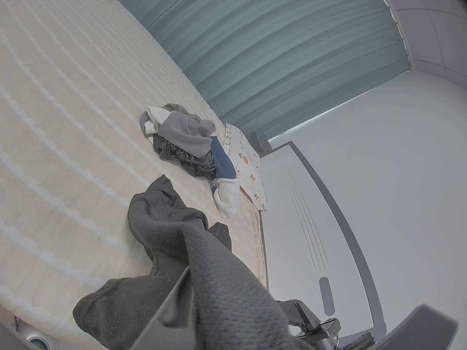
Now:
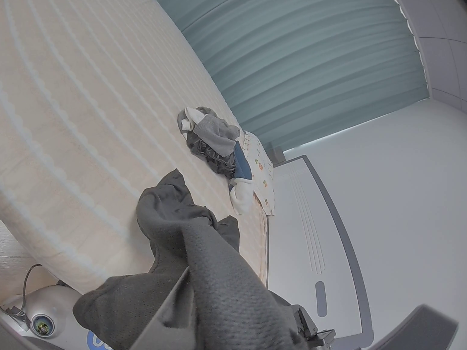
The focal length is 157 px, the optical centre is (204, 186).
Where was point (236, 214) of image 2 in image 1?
[223, 218]
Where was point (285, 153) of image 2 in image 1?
[270, 141]
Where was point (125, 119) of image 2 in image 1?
[70, 134]
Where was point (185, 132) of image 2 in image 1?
[150, 136]
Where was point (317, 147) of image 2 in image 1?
[302, 132]
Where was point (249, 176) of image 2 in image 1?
[233, 174]
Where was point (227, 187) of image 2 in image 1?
[210, 190]
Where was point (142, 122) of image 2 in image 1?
[93, 134]
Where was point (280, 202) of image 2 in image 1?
[271, 194]
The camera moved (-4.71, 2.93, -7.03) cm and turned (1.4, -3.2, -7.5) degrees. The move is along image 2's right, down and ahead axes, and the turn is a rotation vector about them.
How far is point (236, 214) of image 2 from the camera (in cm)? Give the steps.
Same point in image 1: (223, 218)
Lens distortion: small
Corrected for the turn = (223, 218) rotated by (-1.4, 3.2, 7.5) degrees = (227, 225)
Shift in y = 225 - 214 = 11 px
Pixels from centre = 225 - 186 = 39 px
Depth = (focal length * move down - pixels from centre * move ahead) / shift = (157 * 2.93 - 39 * (-7.03)) / 11 = (460.01 - (-274.17)) / 11 = 734.18 / 11 = 66.7 cm
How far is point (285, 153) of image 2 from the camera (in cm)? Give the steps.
Same point in image 1: (270, 141)
Lens distortion: too large to triangulate
Depth ~ 163.5 cm
